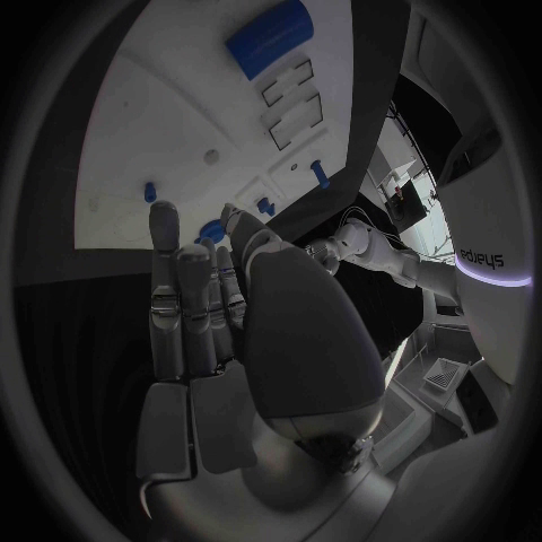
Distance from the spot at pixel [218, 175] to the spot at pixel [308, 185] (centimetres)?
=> 22.5 centimetres.
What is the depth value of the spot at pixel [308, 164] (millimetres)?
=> 248 millimetres.
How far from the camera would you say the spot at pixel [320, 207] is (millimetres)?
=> 500 millimetres.
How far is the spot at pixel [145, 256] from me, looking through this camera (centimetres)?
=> 23.9 centimetres.
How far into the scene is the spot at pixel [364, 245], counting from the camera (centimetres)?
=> 42.1 centimetres.
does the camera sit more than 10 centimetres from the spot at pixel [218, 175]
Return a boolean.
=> True
